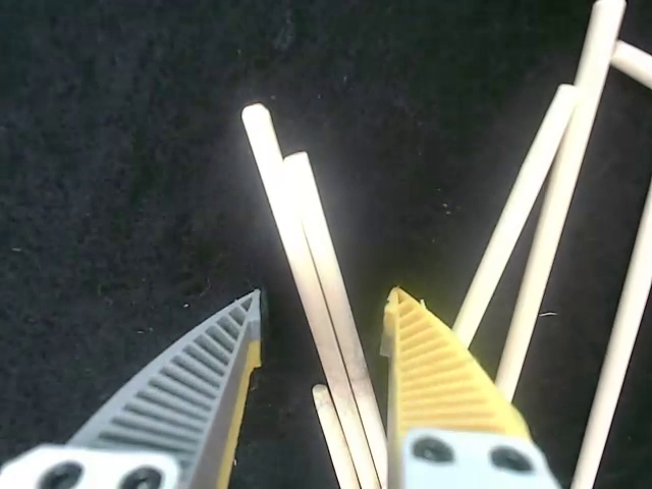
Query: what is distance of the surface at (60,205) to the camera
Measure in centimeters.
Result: Looks like 10.8 cm.
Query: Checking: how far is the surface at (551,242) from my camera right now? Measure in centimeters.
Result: Maybe 12.1 cm.
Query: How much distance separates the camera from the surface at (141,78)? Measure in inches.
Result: Looks like 3.9 in.
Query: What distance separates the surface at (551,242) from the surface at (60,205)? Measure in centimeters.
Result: They're about 12.1 cm apart.
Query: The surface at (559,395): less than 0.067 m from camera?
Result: No
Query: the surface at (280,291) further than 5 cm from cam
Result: Yes
